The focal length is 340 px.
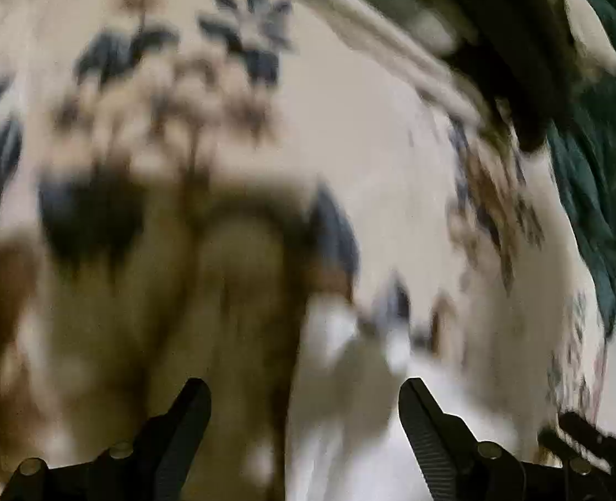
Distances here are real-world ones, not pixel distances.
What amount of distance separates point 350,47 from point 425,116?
0.244ft

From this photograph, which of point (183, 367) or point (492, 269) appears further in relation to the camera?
point (492, 269)

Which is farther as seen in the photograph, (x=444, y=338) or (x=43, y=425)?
(x=444, y=338)

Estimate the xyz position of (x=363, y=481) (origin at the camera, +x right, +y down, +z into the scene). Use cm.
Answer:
(2.8, 10.9, 13.3)

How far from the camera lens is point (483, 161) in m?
0.257

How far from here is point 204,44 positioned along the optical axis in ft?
0.435

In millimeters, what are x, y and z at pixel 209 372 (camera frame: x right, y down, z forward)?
(-37, 45, 116)

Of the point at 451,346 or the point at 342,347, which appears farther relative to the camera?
the point at 451,346

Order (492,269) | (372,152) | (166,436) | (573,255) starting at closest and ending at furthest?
(166,436)
(372,152)
(492,269)
(573,255)

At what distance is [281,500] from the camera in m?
0.118

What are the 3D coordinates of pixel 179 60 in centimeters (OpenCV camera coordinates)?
(-5.5, -8.5, 12.5)

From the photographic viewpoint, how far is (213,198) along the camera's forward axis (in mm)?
128

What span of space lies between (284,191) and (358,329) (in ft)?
0.236

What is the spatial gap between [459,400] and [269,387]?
13.7 cm

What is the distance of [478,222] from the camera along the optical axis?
0.779 feet

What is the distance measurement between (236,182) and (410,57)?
0.164 meters

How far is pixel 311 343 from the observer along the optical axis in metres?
0.139

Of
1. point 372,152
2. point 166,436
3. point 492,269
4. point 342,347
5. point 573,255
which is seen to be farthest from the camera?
point 573,255

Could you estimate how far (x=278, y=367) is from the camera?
0.130m

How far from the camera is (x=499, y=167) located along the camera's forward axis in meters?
0.272

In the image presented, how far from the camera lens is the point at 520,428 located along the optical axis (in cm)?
23.9

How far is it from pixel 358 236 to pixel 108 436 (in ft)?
0.464

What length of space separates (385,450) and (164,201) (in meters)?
0.152
